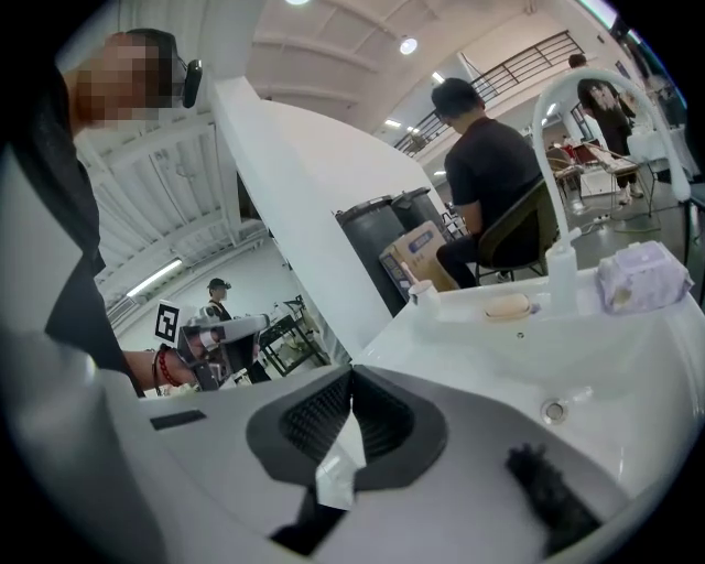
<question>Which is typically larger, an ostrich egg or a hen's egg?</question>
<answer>An ostrich egg is typically much larger than a hen's egg.</answer>
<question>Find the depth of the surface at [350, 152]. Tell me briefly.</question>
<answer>Roughly 86.2 inches from the viewpoint.</answer>
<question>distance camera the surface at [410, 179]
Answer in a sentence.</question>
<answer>It's about 116.2 inches away.</answer>
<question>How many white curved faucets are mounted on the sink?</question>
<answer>One faucet.</answer>
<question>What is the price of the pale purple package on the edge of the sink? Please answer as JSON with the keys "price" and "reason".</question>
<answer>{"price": null, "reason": "The price cannot be determined from the photo."}</answer>
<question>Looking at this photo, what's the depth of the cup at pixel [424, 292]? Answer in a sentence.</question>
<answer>I'd estimate 16.6 inches.</answer>
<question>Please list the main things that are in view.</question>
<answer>In view are a white sink with its tap, a bar of soap, a pale purple soft package, a cardboard box, dark bins, a chair and several people.</answer>
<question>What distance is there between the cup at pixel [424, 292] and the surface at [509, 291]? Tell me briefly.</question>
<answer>Looks like 8.4 inches.</answer>
